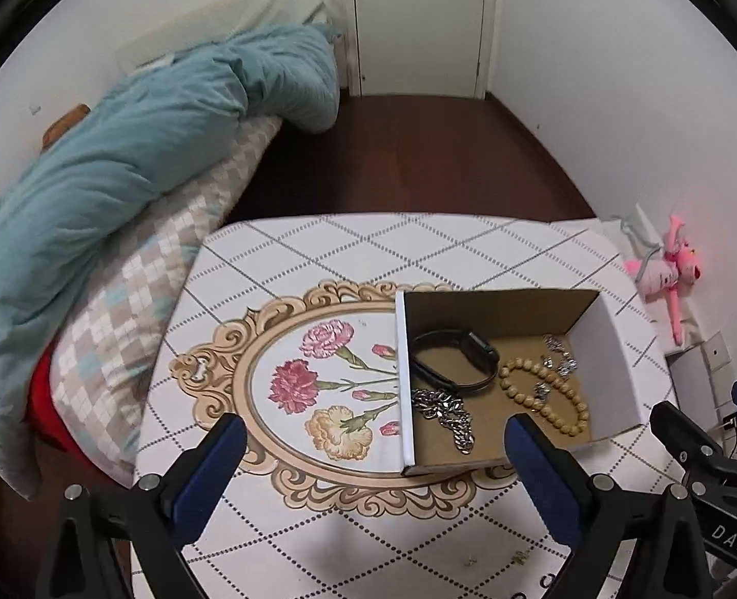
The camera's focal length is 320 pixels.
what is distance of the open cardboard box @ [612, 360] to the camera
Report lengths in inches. approximately 8 in
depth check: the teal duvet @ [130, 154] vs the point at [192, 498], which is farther the teal duvet @ [130, 154]
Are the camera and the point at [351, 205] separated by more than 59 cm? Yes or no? yes
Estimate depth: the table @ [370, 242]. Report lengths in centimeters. approximately 35 cm
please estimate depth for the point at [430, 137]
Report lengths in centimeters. approximately 141 cm
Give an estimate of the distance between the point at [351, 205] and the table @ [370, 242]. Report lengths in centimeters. approximately 80 cm
